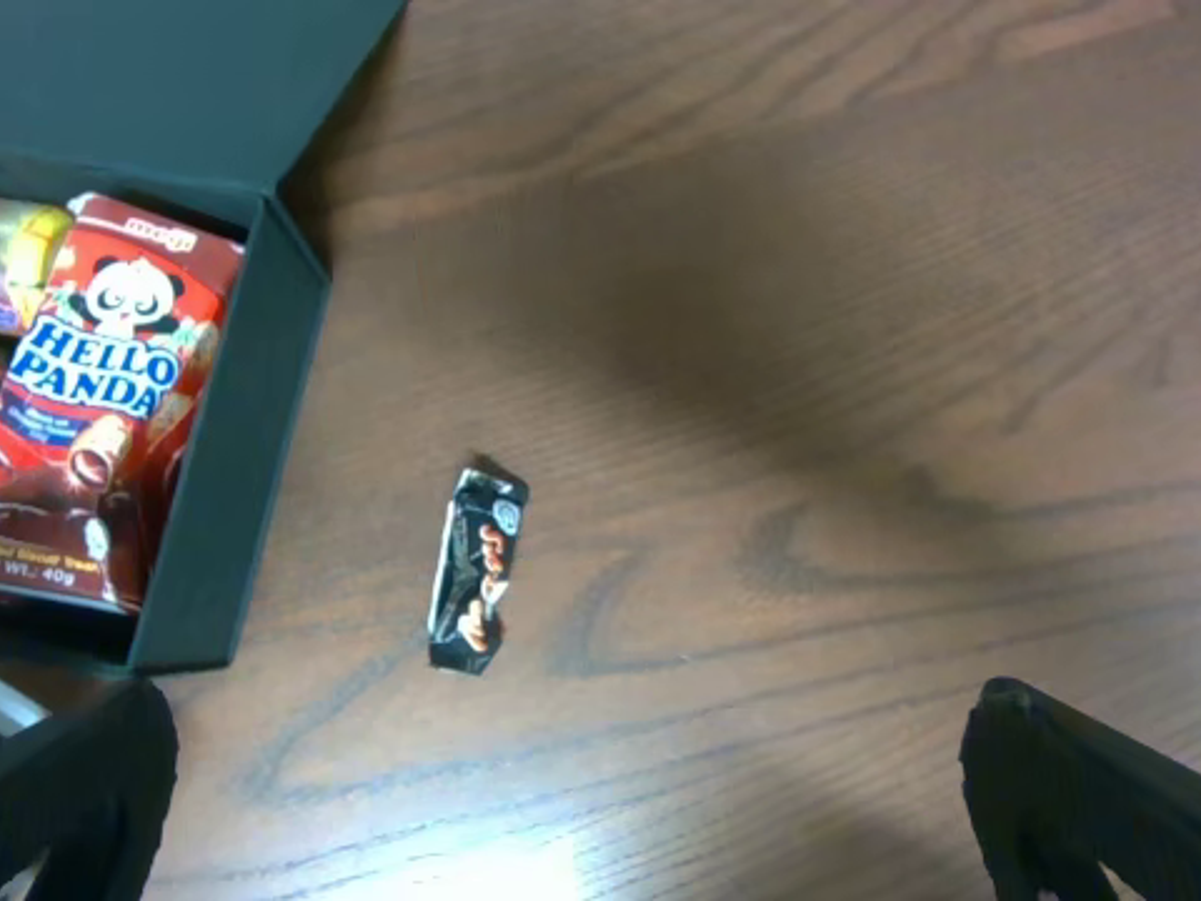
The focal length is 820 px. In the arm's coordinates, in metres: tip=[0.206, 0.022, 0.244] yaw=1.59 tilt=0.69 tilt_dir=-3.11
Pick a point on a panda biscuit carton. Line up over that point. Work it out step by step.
Panda biscuit carton: at (53, 514)
Going straight down, the gripper lands at: (575, 684)
Error right in the image ≈ -0.167 m
Error up in the image ≈ 0.053 m
Image right, in the arm's axes = (cos(yaw), sin(yaw)) = (cos(1.59), sin(1.59)) = (-0.019, 1.000)
Image up, in the arm's axes = (-sin(yaw), cos(yaw)) = (-1.000, -0.019)
Move = error right * image right + error up * image up = -0.167 * (-0.019, 1.000) + 0.053 * (-1.000, -0.019) = (-0.050, -0.168) m
Goal = tip + move = (0.206, 0.022) + (-0.050, -0.168) = (0.156, -0.146) m
Distance to move = sqrt((-0.050)^2 + (-0.168)^2) = 0.175 m
Lined up already (within 0.02 m)? 0.175 >= 0.02, so no
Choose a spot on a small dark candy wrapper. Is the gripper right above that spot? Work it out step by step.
Small dark candy wrapper: at (491, 496)
Going straight down, the gripper lands at: (575, 684)
Error right in the image ≈ -0.036 m
Error up in the image ≈ 0.077 m
Image right, in the arm's axes = (cos(yaw), sin(yaw)) = (cos(1.59), sin(1.59)) = (-0.019, 1.000)
Image up, in the arm's axes = (-sin(yaw), cos(yaw)) = (-1.000, -0.019)
Move = error right * image right + error up * image up = -0.036 * (-0.019, 1.000) + 0.077 * (-1.000, -0.019) = (-0.076, -0.037) m
Goal = tip + move = (0.206, 0.022) + (-0.076, -0.037) = (0.130, -0.015) m
Distance to move = sqrt((-0.076)^2 + (-0.037)^2) = 0.085 m
Lined up (within 0.02 m)? 0.085 >= 0.02, so no
